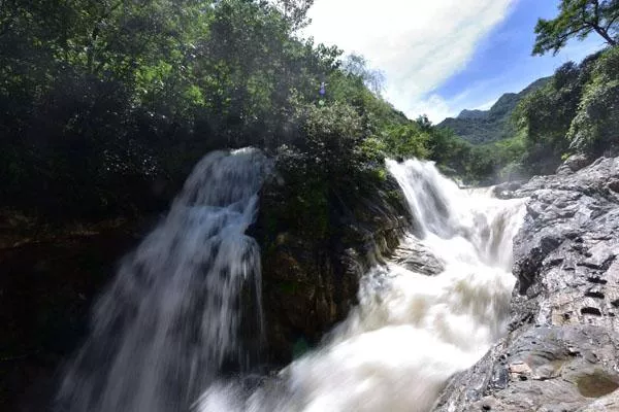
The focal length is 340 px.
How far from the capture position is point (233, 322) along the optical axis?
788 centimetres

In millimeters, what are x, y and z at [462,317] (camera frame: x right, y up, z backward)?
(2713, -1982, -6098)

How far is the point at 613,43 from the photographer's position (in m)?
19.7

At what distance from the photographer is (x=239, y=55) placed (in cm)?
1467

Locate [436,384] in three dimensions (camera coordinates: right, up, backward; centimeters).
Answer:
(169, -237, -457)

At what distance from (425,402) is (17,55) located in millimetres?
10774

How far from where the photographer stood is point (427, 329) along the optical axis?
20.0 feet

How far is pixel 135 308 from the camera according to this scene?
348 inches

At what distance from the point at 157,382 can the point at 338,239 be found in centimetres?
528

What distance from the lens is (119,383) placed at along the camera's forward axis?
788 cm

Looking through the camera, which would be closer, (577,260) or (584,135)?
(577,260)

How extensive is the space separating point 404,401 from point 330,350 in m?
2.26

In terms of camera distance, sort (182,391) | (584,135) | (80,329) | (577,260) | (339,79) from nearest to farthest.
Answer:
(577,260), (182,391), (80,329), (584,135), (339,79)

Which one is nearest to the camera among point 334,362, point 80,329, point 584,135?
point 334,362

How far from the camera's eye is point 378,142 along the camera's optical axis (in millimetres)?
11852

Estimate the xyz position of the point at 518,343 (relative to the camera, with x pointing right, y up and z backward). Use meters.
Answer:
(1.88, -1.24, -3.10)

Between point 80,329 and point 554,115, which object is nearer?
point 80,329

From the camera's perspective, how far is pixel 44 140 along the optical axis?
28.6 feet

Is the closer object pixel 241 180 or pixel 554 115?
pixel 241 180

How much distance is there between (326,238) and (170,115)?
754 cm

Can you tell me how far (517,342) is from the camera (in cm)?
314

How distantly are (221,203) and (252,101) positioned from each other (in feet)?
18.5

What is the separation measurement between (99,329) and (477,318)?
29.1ft
